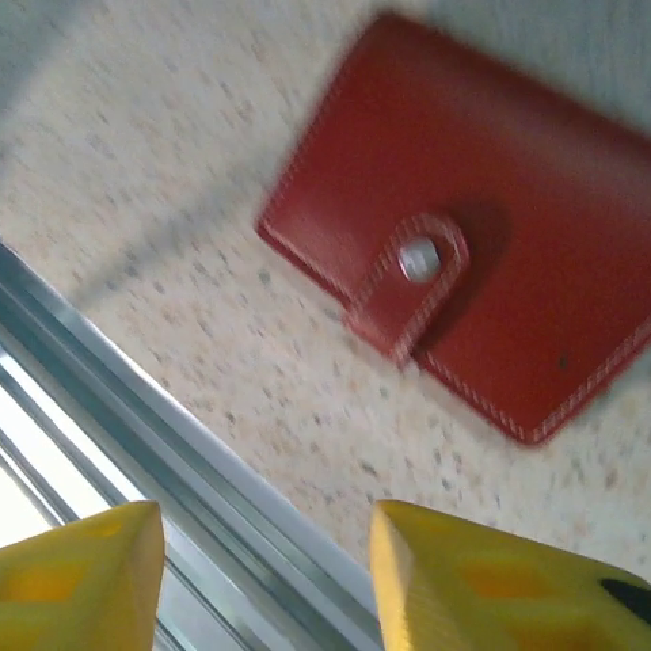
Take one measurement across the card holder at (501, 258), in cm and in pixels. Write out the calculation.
True size ≈ 7.5 cm
Edge pixels: (418, 364), (562, 94)
Size in the image = √((562 - 418)² + (364 - 94)²) = 306 px
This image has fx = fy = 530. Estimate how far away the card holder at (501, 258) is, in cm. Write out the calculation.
Distance from the camera = focal length · true size / size in the image = 530 · 7.5 / 306 = 13.0 cm
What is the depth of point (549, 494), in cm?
14.6
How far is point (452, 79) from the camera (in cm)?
13.1
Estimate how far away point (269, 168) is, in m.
0.182
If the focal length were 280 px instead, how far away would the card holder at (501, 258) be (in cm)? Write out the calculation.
Distance from the camera = focal length · true size / size in the image = 280 · 7.5 / 306 = 6.9 cm
